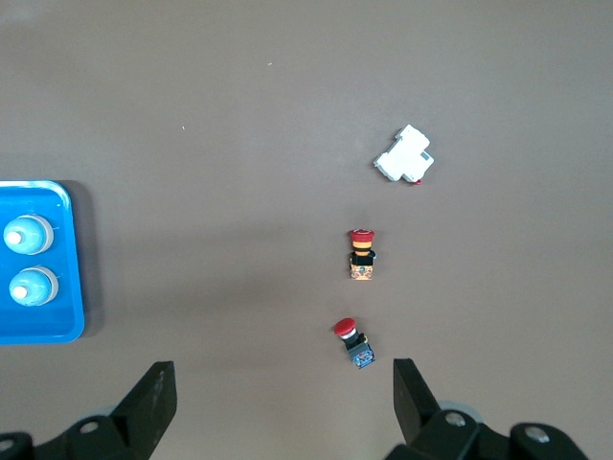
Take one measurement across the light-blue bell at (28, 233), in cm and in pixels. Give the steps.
True span ≈ 6.1 cm
Edge pixels: (28, 215), (28, 254)
Span in the image = 254 - 215 = 39 px
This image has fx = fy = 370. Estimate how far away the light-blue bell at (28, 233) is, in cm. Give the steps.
Distance from the camera = focal length · true span / span in the image = 370 · 6.1 / 39 = 57.9 cm
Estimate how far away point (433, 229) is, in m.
0.61
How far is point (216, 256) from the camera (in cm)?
61.1
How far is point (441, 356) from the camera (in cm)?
63.7
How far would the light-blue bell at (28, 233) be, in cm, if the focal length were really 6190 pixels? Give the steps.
Distance from the camera = focal length · true span / span in the image = 6190 · 6.1 / 39 = 968.2 cm
